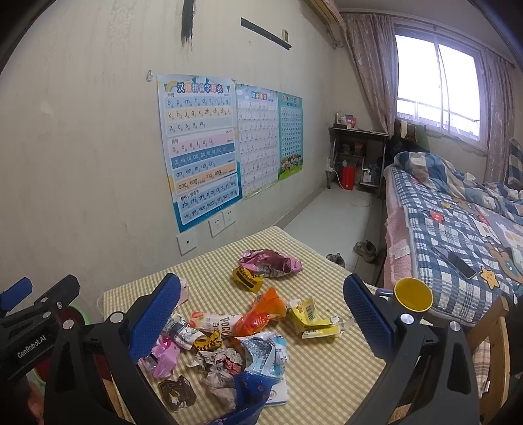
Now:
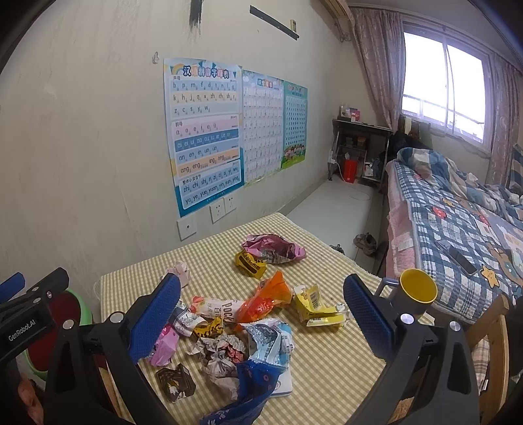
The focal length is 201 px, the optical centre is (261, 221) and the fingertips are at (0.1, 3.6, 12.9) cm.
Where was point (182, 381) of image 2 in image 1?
[183, 391]
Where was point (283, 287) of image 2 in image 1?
[278, 302]
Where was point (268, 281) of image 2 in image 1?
[263, 297]
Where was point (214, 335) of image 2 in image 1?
[213, 349]
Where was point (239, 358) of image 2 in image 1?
[236, 369]
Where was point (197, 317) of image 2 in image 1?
[196, 331]
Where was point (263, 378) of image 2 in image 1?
[257, 389]
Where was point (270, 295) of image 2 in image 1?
[265, 309]
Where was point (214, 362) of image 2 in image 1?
[213, 373]
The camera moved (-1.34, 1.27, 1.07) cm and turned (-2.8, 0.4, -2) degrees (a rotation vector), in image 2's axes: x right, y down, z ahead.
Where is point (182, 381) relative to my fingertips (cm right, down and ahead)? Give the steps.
In image 1: (183, 391)
Lens distortion: too large to triangulate
Estimated depth: about 18.2 cm
Right of the camera: about -10.2 cm
Down from the camera: about 20.7 cm
Offset = (right, down, depth) - fingertips = (-10.2, 20.7, 18.2) - (0.1, 3.6, 12.9) = (-10.3, 17.1, 5.3) cm
Is that point where the fingertips would close? no
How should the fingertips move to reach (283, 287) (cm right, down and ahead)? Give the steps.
In image 1: (278, 302)
Lens distortion: small
With the camera's turn undone = (278, 302) rotated by (2.8, -0.4, 2) degrees = (274, 291)
Disparity in x = 274 - 283 = -9 px, too small to triangulate
Estimated depth: about 27.6 cm
Right of the camera: about 3.2 cm
Down from the camera: about 9.5 cm
Offset = (right, down, depth) - fingertips = (3.2, 9.5, 27.6) - (0.1, 3.6, 12.9) = (3.1, 5.9, 14.7) cm
Is that point where the fingertips would close? no
